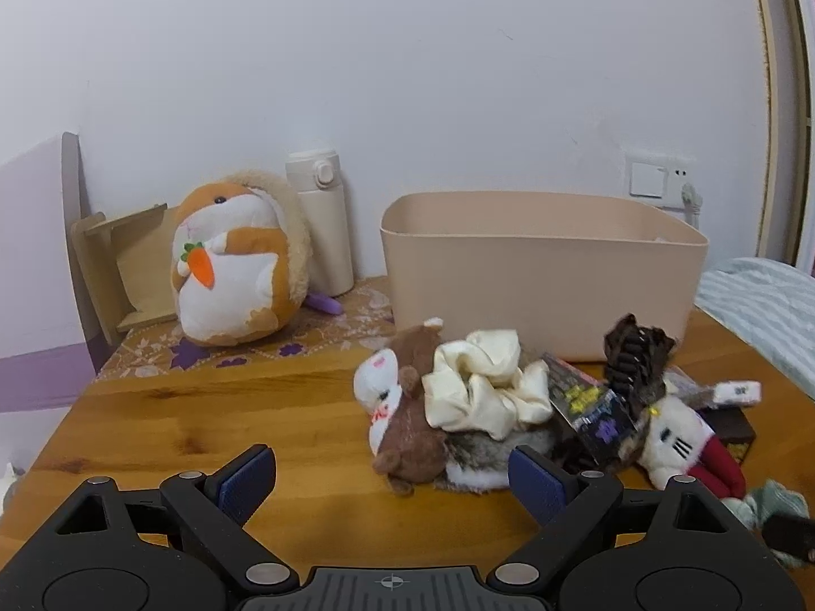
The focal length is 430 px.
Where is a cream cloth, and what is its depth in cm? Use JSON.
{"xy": [477, 386], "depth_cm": 22.1}
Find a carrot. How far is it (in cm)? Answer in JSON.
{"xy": [197, 259], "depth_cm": 36.9}
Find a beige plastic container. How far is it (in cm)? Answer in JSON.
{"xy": [549, 266], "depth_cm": 29.8}
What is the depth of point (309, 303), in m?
0.498
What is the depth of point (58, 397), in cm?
48.6
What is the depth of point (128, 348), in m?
0.456
